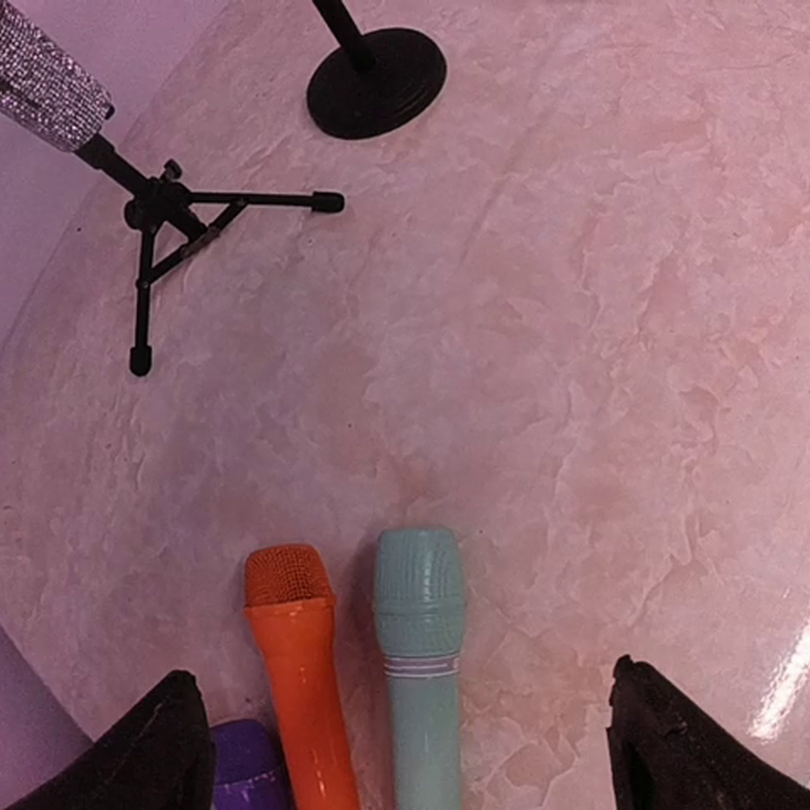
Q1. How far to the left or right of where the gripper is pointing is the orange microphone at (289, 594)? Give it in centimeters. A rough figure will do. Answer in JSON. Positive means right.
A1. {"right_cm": -6}

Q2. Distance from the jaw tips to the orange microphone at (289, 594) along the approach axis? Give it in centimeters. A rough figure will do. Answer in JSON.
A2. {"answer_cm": 15}

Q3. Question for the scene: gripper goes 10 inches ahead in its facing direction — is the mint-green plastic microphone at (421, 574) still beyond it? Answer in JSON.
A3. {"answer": false}

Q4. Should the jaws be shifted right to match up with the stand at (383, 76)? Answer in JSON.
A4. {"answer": false}

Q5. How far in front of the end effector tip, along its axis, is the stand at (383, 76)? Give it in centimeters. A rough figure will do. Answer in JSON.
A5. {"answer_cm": 39}

